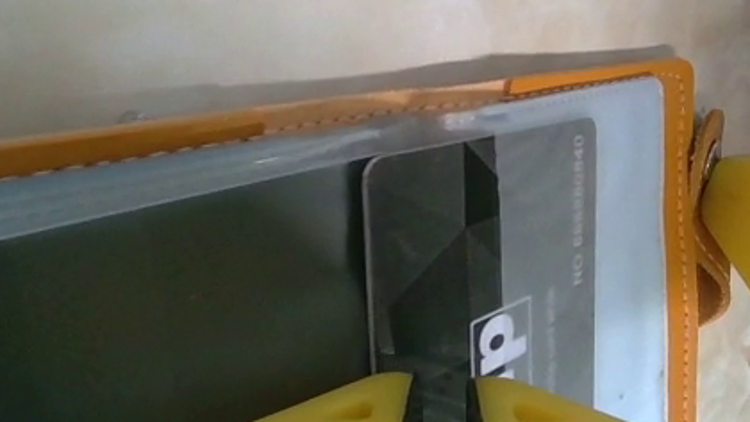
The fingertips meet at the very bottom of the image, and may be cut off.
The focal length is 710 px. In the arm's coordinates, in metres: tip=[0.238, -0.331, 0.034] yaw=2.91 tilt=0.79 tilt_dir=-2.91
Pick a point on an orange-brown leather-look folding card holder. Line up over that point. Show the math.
Orange-brown leather-look folding card holder: pixel (147, 143)
Where the gripper would land: (390, 378)
Offset right in the image ≈ -0.031 m
Offset up in the image ≈ 0.037 m
Image right, in the arm's axes = (cos(yaw), sin(yaw)) = (cos(2.91), sin(2.91)) = (-0.973, 0.230)
Image up, in the arm's axes = (-sin(yaw), cos(yaw)) = (-0.230, -0.973)
Move = offset right × image right + offset up × image up = -0.031 × (-0.973, 0.230) + 0.037 × (-0.230, -0.973) = (0.022, -0.043) m
New position = tip + move = (0.238, -0.331) + (0.022, -0.043) = (0.260, -0.374) m
Length of the move = √(0.022² + (-0.043)²) = 0.048 m
Lined up before the move (within 0.02 m)? 0.048 ≥ 0.02, so no
